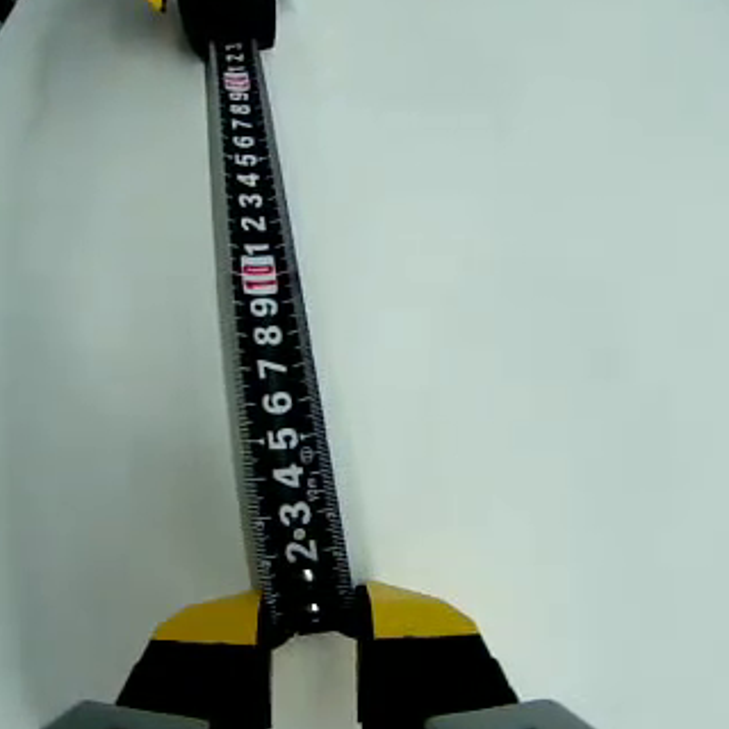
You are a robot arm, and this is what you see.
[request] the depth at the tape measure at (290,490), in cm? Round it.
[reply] approximately 12 cm
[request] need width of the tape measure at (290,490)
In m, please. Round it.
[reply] approximately 0.02 m
